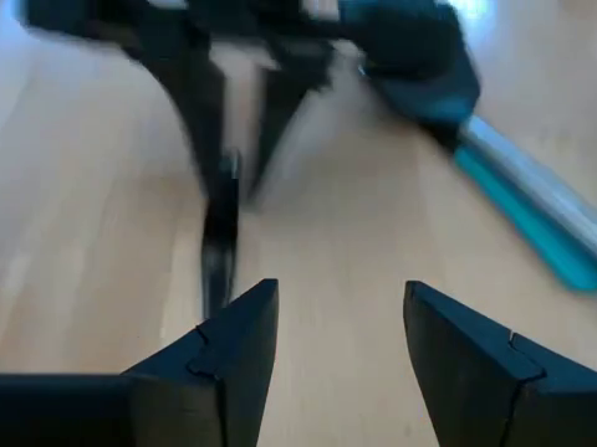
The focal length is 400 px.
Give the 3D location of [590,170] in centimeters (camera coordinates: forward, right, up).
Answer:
(22.6, 16.7, 3.0)

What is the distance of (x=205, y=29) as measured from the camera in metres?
0.180

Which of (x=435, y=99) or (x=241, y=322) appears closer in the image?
(x=241, y=322)

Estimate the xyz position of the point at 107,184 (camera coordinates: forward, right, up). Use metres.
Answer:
(0.252, -0.119, 0.024)

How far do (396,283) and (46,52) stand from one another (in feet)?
1.113

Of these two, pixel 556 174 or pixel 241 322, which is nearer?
pixel 241 322

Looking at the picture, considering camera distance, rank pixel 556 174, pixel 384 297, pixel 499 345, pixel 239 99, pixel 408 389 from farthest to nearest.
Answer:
pixel 239 99
pixel 556 174
pixel 384 297
pixel 408 389
pixel 499 345

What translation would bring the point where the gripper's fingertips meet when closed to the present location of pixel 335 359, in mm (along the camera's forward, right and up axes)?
(74, 6, -42)

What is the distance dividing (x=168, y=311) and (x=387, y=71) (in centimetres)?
18.3

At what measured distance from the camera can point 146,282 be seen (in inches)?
8.36

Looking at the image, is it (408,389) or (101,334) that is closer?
(408,389)

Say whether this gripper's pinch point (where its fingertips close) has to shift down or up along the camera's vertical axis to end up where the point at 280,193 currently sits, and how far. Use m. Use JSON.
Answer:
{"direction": "up", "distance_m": 0.038}

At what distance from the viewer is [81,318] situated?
0.204 meters

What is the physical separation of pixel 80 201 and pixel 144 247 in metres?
0.059

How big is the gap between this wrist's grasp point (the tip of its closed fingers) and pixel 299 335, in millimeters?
88

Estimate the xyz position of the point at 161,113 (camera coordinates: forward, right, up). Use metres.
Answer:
(0.283, -0.096, 0.077)

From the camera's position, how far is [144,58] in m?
0.178

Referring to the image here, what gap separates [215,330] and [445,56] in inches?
9.02

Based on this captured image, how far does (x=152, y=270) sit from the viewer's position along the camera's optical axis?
216 mm

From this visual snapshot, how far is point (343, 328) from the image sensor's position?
19.1cm

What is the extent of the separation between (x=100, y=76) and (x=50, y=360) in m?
0.218

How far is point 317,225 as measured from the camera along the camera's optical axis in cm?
22.3

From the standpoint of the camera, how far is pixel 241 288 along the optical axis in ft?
0.675

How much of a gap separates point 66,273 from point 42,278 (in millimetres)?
13

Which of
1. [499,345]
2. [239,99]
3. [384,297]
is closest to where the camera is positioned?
[499,345]

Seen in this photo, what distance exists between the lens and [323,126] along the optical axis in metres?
0.263

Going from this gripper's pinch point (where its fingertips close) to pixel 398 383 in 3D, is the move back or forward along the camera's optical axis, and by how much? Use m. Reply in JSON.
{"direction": "forward", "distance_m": 0.066}
